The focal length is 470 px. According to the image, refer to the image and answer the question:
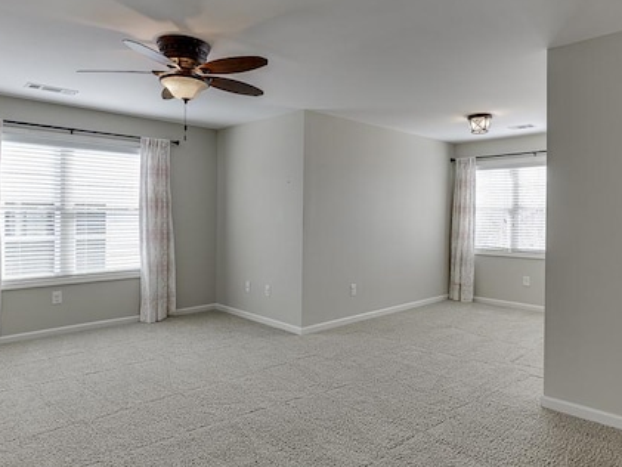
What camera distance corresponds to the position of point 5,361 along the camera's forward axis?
4.30m

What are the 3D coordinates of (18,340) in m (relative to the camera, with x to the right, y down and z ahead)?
(-2.92, 1.06, 4.91)

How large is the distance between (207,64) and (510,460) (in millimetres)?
2877

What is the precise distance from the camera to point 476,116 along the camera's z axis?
5.03 m

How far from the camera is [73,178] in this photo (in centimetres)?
528

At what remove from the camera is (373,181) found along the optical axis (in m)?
5.86

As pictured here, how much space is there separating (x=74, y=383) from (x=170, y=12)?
9.33 ft

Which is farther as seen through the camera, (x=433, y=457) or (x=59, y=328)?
(x=59, y=328)

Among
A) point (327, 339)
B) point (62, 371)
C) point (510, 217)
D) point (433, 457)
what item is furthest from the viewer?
point (510, 217)

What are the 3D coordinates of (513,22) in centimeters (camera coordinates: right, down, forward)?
(119, -124, 266)

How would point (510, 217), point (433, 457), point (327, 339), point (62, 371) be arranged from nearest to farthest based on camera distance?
1. point (433, 457)
2. point (62, 371)
3. point (327, 339)
4. point (510, 217)

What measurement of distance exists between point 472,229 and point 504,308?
3.95 ft

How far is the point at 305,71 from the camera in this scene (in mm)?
3703

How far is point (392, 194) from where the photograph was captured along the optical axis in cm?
615

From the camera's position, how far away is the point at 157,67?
3.65 meters

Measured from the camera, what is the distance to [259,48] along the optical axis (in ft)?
10.5

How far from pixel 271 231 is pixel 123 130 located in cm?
208

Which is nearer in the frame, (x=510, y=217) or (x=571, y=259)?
(x=571, y=259)

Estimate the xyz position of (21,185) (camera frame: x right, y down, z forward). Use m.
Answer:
(-2.95, -0.50, 4.94)

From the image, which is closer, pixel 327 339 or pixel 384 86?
pixel 384 86

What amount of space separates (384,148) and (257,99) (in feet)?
6.63

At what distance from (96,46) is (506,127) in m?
4.74

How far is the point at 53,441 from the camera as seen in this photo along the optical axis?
2851 mm
